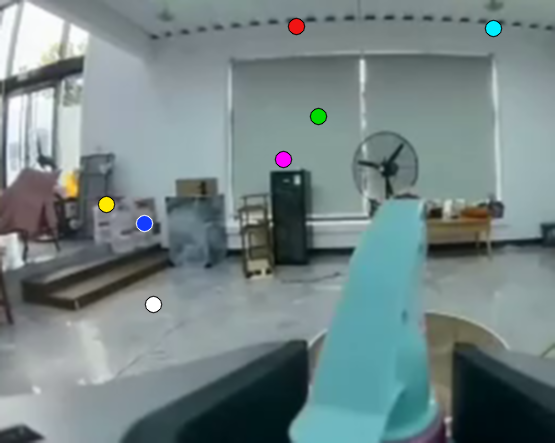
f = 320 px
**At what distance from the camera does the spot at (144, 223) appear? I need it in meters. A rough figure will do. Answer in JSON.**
{"answer_m": 4.0}

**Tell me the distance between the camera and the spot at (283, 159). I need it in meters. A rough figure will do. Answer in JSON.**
{"answer_m": 4.0}

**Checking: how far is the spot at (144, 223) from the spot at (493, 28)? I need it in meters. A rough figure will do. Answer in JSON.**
{"answer_m": 4.9}

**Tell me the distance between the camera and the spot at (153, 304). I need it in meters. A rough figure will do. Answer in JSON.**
{"answer_m": 2.6}

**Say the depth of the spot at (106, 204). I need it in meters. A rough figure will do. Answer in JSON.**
{"answer_m": 3.7}

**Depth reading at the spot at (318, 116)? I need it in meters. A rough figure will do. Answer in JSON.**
{"answer_m": 3.8}

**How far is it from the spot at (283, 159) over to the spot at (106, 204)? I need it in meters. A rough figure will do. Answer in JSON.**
{"answer_m": 2.1}

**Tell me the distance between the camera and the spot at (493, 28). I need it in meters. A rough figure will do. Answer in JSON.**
{"answer_m": 2.9}

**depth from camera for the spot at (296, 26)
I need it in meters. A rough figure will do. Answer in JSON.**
{"answer_m": 3.6}

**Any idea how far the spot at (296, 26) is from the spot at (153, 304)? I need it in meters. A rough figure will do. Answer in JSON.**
{"answer_m": 3.4}

